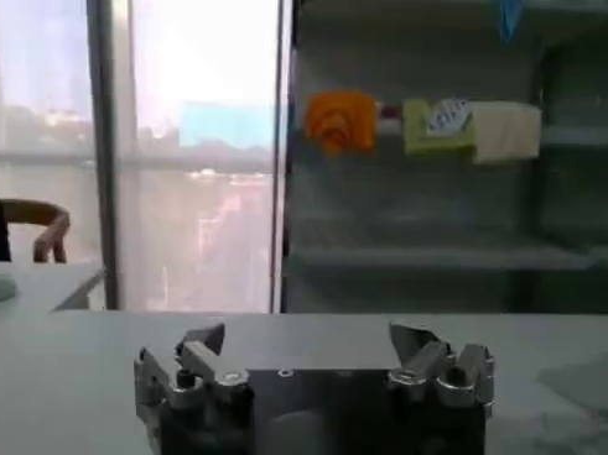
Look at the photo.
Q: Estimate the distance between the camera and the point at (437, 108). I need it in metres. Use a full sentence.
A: From the look of it, the point at (437, 108) is 1.11 meters from the camera.
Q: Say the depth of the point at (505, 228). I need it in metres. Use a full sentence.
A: The depth of the point at (505, 228) is 1.54 meters.
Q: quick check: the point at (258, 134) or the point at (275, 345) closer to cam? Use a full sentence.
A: Checking the point at (258, 134) against the point at (275, 345), the one with less depth is the point at (275, 345).
